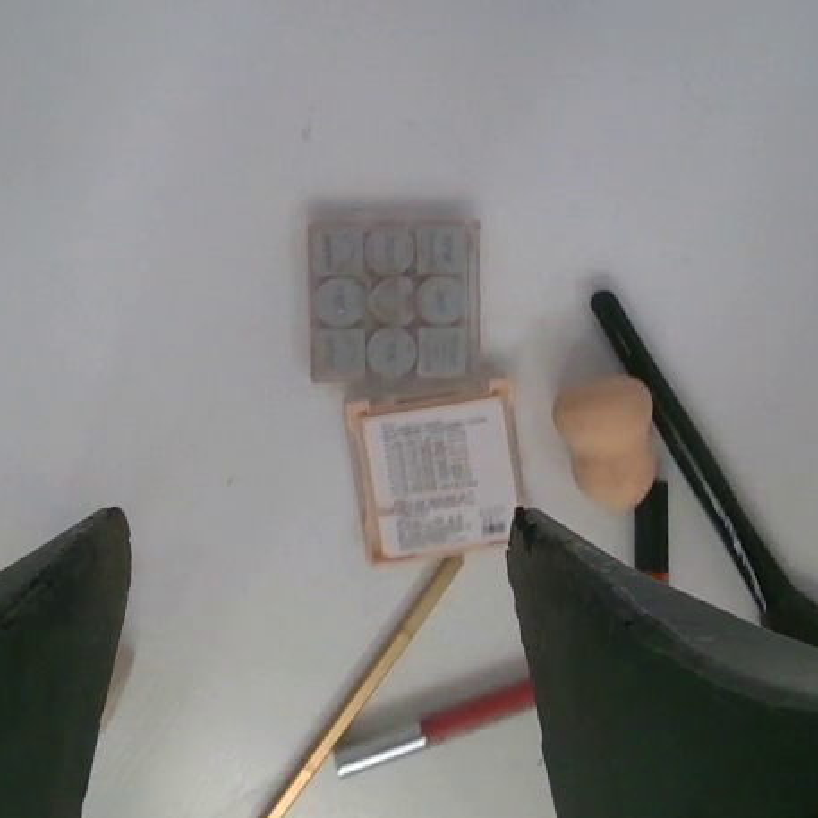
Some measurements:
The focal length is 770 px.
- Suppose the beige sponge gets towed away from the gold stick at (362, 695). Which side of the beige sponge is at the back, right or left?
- Left
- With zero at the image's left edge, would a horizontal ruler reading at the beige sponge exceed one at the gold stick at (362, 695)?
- Yes
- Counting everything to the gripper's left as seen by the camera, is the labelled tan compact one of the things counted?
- No
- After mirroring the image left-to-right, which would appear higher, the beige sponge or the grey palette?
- The grey palette
